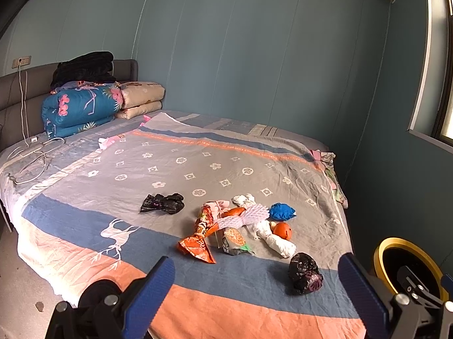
What width must the gripper clear to close on the crumpled black bag? Use a full sentence.
The span of the crumpled black bag from edge to edge is 6.1 centimeters.
How far would I have to move to get from the orange snack wrapper near (200,239) to the blue wad near (280,211) in a straight line? Use a full sentence.
The orange snack wrapper and the blue wad are 25.9 centimeters apart.
checking depth order, the orange fruit or the striped bedspread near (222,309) nearer the camera? Use a full sentence.
Between the orange fruit and the striped bedspread, the one more in the foreground is the striped bedspread.
Looking at this photo, what's the depth of the orange snack wrapper? Use a full sentence.
From the viewpoint of this photo, the orange snack wrapper is 40.5 centimeters away.
